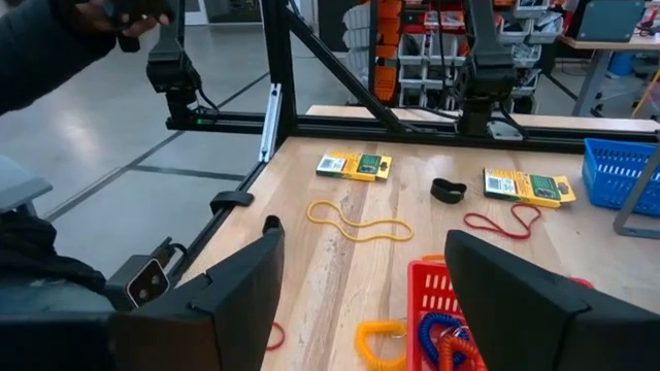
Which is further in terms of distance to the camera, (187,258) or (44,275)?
(44,275)

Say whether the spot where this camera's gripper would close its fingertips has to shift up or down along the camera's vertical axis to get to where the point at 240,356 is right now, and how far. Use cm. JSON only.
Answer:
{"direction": "down", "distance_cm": 1.8}

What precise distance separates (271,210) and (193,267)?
13.1cm

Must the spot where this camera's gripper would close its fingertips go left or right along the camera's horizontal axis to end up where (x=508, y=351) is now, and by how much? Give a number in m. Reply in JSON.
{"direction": "right", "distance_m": 0.029}

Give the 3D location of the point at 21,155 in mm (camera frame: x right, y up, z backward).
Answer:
(-2384, 245, -2539)

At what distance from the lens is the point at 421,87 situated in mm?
2140

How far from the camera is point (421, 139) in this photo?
0.636 m

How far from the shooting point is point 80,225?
70.62 inches

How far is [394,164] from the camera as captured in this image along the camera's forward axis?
22.78 inches

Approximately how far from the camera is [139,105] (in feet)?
11.277

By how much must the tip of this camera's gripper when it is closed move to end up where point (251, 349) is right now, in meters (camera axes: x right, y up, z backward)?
(-0.029, -0.019, 0.032)

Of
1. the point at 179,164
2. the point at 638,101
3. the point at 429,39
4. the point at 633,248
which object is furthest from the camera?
the point at 638,101

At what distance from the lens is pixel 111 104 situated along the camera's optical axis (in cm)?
349.3

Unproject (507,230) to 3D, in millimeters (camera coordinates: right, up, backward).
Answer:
(227, -56, -427)

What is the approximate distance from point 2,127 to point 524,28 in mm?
4234

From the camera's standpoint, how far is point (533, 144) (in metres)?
0.598

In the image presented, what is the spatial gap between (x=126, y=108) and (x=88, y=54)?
345.1 centimetres

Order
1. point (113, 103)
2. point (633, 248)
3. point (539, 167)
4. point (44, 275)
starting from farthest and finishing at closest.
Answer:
point (113, 103), point (44, 275), point (539, 167), point (633, 248)

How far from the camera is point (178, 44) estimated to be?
65.0cm

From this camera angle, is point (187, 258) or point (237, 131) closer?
point (187, 258)

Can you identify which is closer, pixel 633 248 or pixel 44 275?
pixel 633 248

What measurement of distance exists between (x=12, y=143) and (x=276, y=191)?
3.354 metres

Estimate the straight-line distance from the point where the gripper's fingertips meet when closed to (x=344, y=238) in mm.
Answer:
320

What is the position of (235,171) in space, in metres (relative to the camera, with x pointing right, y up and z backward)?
(-0.639, 0.103, -2.225)

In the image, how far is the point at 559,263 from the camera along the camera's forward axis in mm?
378

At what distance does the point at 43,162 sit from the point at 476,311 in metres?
3.173

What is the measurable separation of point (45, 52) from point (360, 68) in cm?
244.3
